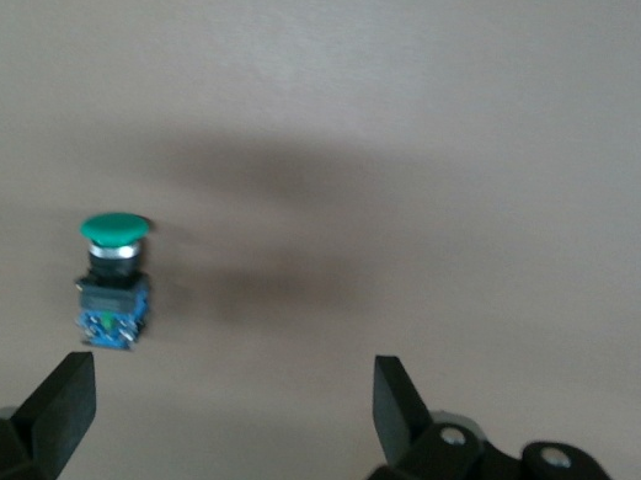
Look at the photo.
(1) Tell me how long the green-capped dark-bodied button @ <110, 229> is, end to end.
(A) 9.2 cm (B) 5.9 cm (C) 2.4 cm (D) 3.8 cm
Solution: (D) 3.8 cm
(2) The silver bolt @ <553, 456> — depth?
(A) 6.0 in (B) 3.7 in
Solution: (B) 3.7 in
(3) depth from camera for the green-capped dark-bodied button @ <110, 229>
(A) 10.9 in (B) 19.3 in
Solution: (A) 10.9 in
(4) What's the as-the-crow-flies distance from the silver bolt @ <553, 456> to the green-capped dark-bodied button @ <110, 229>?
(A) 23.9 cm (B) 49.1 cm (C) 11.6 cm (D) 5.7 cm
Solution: (A) 23.9 cm
